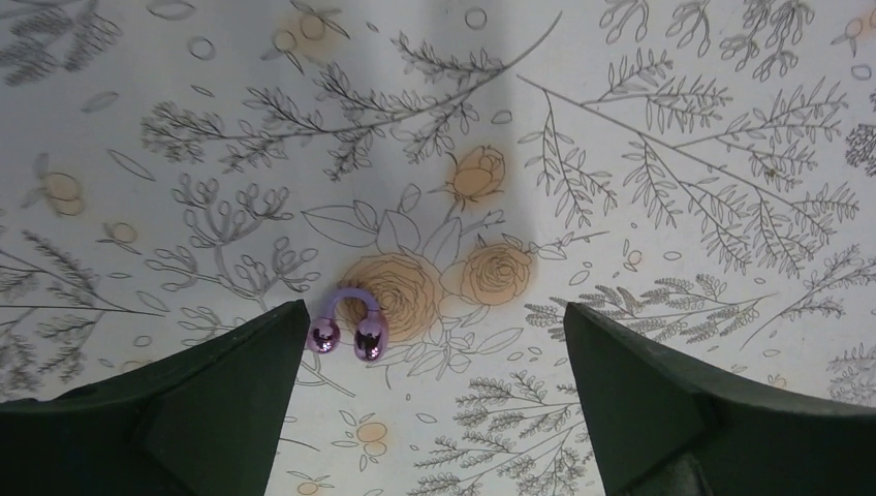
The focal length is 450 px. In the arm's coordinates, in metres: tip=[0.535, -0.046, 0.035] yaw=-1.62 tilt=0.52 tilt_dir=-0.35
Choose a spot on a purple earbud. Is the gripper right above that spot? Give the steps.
Purple earbud: at (372, 330)
Spot straight below the gripper: (426, 285)
Offset right in the picture ≈ -0.020 m
Offset up in the picture ≈ -0.011 m
Picture right, in the arm's axes = (cos(yaw), sin(yaw)) = (cos(-1.62), sin(-1.62)) = (-0.049, -0.999)
Picture up, in the arm's axes = (-sin(yaw), cos(yaw)) = (0.999, -0.049)
Move = offset right × picture right + offset up × picture up = -0.020 × (-0.049, -0.999) + (-0.011) × (0.999, -0.049) = (-0.010, 0.021) m
New position = tip + move = (0.535, -0.046) + (-0.010, 0.021) = (0.525, -0.025) m
Distance to move = √((-0.010)² + 0.021²) = 0.023 m
Lined up (within 0.02 m)? 0.023 ≥ 0.02, so no
